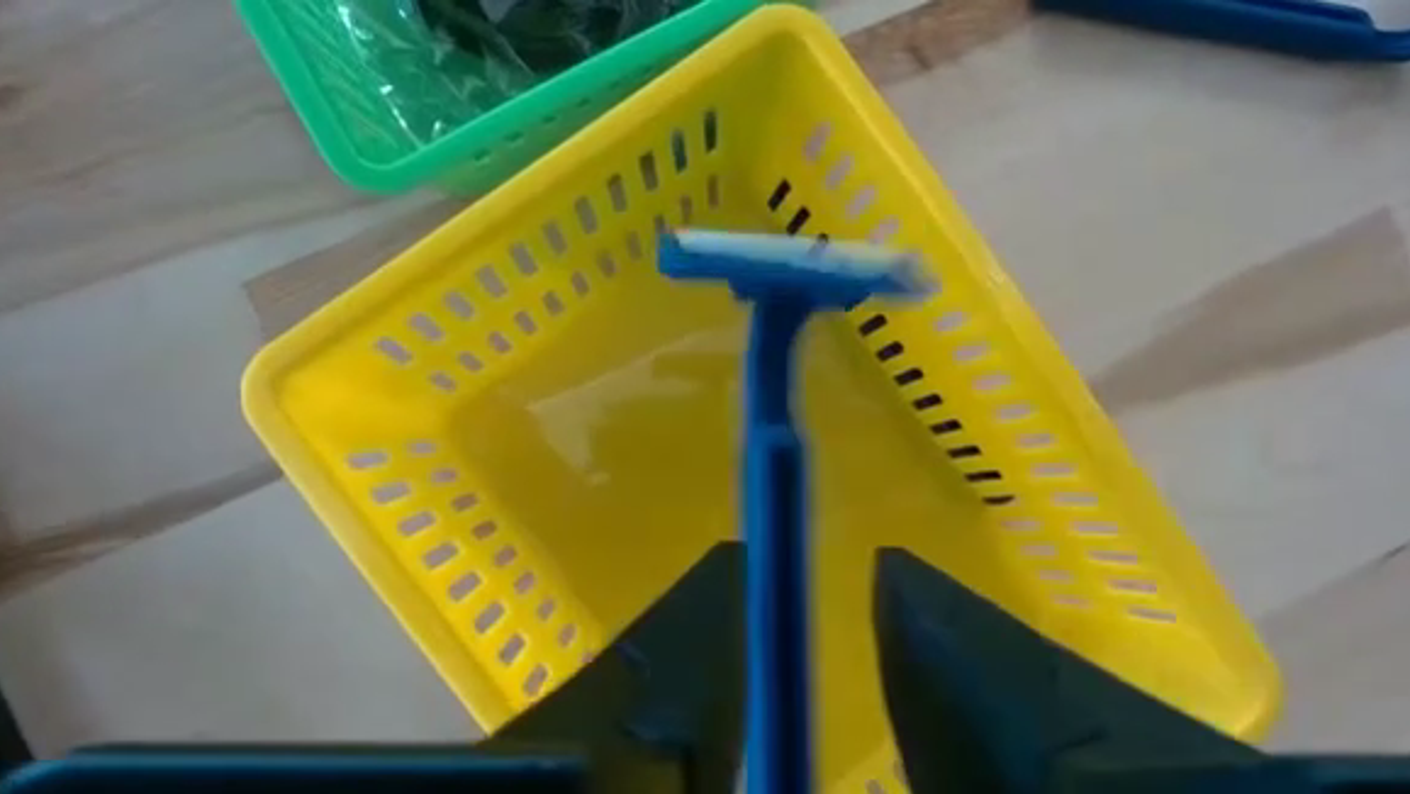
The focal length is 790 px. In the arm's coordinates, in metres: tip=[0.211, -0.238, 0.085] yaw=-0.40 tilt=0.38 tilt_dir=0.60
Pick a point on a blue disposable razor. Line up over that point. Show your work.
Blue disposable razor: pixel (773, 417)
Going straight down, the gripper lands at: (806, 582)
Offset right in the picture ≈ -0.005 m
Offset up in the picture ≈ 0.023 m
Picture right, in the arm's axes = (cos(yaw), sin(yaw)) = (cos(-0.40), sin(-0.40)) = (0.921, -0.389)
Picture up, in the arm's axes = (-sin(yaw), cos(yaw)) = (0.389, 0.921)
Move = offset right * picture right + offset up * picture up = -0.005 * (0.921, -0.389) + 0.023 * (0.389, 0.921) = (0.004, 0.023) m
Goal = tip + move = (0.211, -0.238) + (0.004, 0.023) = (0.215, -0.215) m
Distance to move = sqrt(0.004^2 + 0.023^2) = 0.023 m
Lined up before moving (within 0.02 m)? 0.023 >= 0.02, so no
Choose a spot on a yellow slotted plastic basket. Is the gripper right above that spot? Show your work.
Yellow slotted plastic basket: pixel (558, 439)
Going straight down, the gripper lands at: (806, 582)
Offset right in the picture ≈ -0.035 m
Offset up in the picture ≈ 0.018 m
Picture right, in the arm's axes = (cos(yaw), sin(yaw)) = (cos(-0.40), sin(-0.40)) = (0.921, -0.389)
Picture up, in the arm's axes = (-sin(yaw), cos(yaw)) = (0.389, 0.921)
Move = offset right * picture right + offset up * picture up = -0.035 * (0.921, -0.389) + 0.018 * (0.389, 0.921) = (-0.025, 0.030) m
Goal = tip + move = (0.211, -0.238) + (-0.025, 0.030) = (0.186, -0.208) m
Distance to move = sqrt((-0.025)^2 + 0.030^2) = 0.039 m
Lined up (within 0.02 m)? 0.039 >= 0.02, so no
